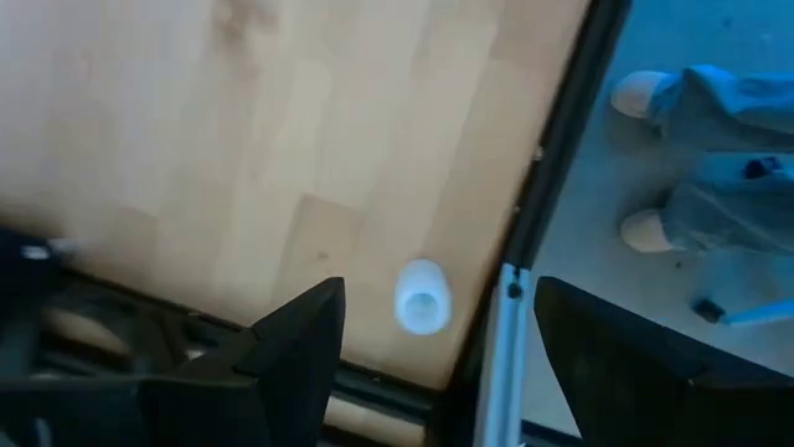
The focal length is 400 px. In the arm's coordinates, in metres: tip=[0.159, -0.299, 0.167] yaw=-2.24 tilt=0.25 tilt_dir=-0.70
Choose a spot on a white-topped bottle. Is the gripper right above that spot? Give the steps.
White-topped bottle: pixel (422, 296)
Spot straight below the gripper: (414, 230)
Gap right in the picture: about 0.002 m
Gap up in the picture: about -0.032 m
Picture right, in the arm's axes = (cos(yaw), sin(yaw)) = (cos(-2.24), sin(-2.24)) = (-0.620, -0.784)
Picture up, in the arm's axes = (-sin(yaw), cos(yaw)) = (0.784, -0.620)
Move = gap right * picture right + gap up * picture up = 0.002 * (-0.620, -0.784) + (-0.032) * (0.784, -0.620) = (-0.026, 0.018) m
New position = tip + move = (0.159, -0.299) + (-0.026, 0.018) = (0.133, -0.281) m
Distance to move = sqrt((-0.026)^2 + 0.018^2) = 0.032 m
Lined up (within 0.02 m)? 0.032 >= 0.02, so no
